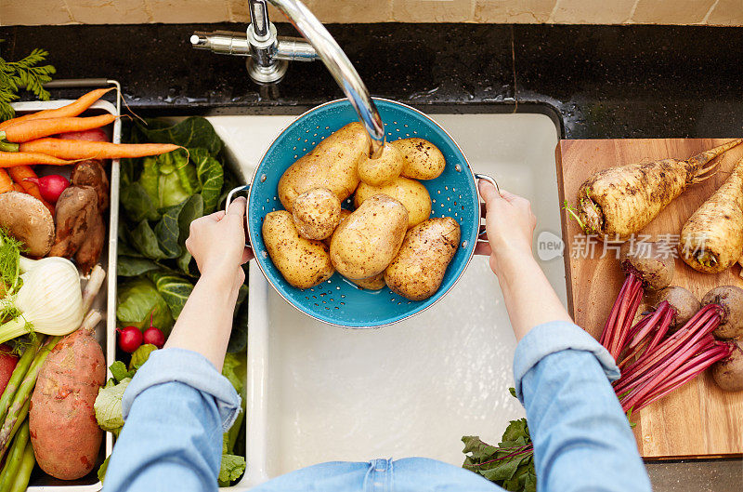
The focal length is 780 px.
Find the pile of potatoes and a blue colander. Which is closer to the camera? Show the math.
Pile of potatoes: pixel (373, 221), depth ≈ 80.1 cm
Blue colander: pixel (337, 287), depth ≈ 88.7 cm
Comparison: 80.1 < 88.7
Closer to the camera: pile of potatoes
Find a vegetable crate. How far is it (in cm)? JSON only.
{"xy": [104, 294], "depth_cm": 93.2}
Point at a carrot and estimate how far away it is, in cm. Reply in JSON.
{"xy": [93, 148], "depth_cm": 91.5}
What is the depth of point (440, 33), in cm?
100.1
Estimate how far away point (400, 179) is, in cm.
86.8
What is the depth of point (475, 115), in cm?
100.5
